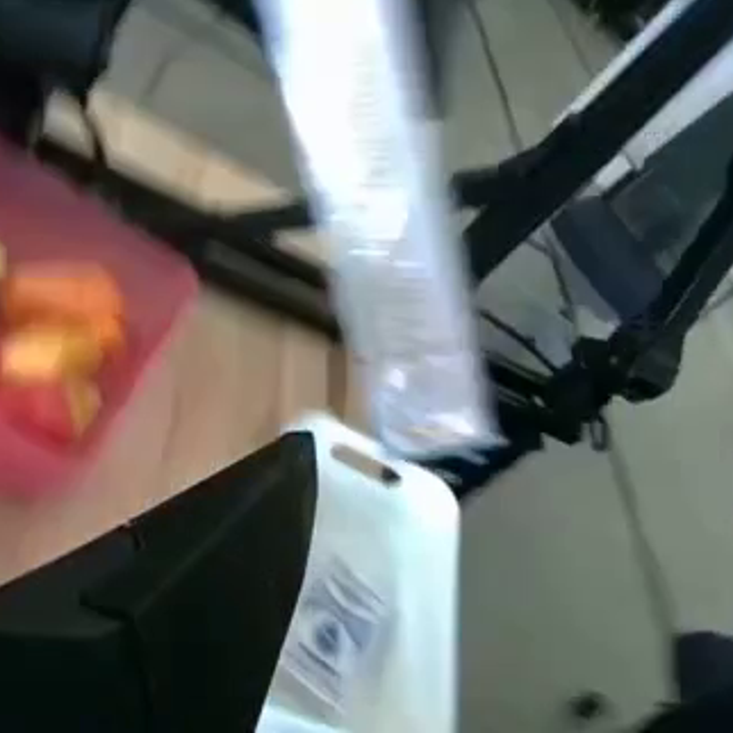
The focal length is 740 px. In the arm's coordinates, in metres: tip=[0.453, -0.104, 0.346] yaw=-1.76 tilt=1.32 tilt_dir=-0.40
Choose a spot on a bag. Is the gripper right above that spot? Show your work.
Bag: pixel (363, 167)
Going straight down, the gripper lands: below the image
Gap right in the image: about -0.041 m
Gap up in the image: about 0.032 m
Image right, in the arm's axes = (cos(yaw), sin(yaw)) = (cos(-1.76), sin(-1.76)) = (-0.188, -0.982)
Image up, in the arm's axes = (-sin(yaw), cos(yaw)) = (0.982, -0.188)
Move = gap right * image right + gap up * image up = -0.041 * (-0.188, -0.982) + 0.032 * (0.982, -0.188) = (0.039, 0.034) m
Goal = tip + move = (0.453, -0.104) + (0.039, 0.034) = (0.492, -0.070) m
Distance to move = sqrt(0.039^2 + 0.034^2) = 0.052 m
Lined up (within 0.02 m)? 0.052 >= 0.02, so no
